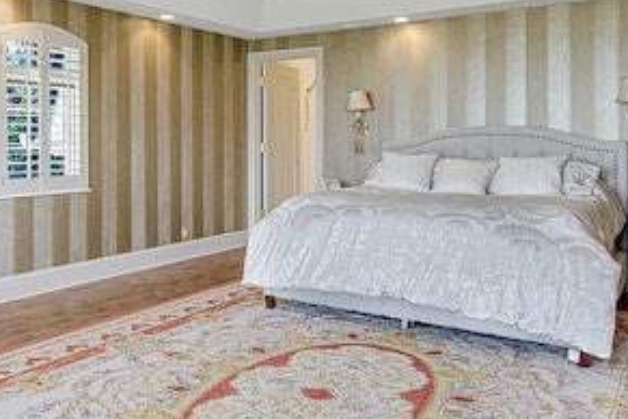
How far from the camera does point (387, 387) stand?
3.40 m

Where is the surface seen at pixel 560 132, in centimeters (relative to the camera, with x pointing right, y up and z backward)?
(212, 70, -591)

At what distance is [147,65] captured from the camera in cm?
614

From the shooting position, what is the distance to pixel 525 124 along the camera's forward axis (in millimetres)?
6049

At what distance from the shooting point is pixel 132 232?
613cm

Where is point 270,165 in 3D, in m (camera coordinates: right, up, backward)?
(-0.55, 0.56, -7.87)

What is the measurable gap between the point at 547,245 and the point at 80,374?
266 centimetres

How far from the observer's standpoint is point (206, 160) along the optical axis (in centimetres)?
702

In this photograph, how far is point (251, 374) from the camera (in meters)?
3.51

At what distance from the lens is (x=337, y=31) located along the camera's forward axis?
274 inches

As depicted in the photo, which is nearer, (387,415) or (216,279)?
(387,415)

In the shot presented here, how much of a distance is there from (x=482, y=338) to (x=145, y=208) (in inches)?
135

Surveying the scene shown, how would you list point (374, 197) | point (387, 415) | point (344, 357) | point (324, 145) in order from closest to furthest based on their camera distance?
point (387, 415)
point (344, 357)
point (374, 197)
point (324, 145)

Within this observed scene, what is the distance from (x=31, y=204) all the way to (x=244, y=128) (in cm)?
305

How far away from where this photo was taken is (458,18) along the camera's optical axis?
6270mm

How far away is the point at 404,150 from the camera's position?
21.5 ft

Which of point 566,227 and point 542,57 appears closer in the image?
point 566,227

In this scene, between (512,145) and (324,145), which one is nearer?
(512,145)

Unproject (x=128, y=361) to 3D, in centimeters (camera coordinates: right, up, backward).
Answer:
(-104, -83, -362)

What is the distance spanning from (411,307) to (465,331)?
0.37m

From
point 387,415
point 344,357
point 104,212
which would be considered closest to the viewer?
point 387,415

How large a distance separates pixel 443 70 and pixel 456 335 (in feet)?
10.0

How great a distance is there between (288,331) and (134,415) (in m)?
1.48
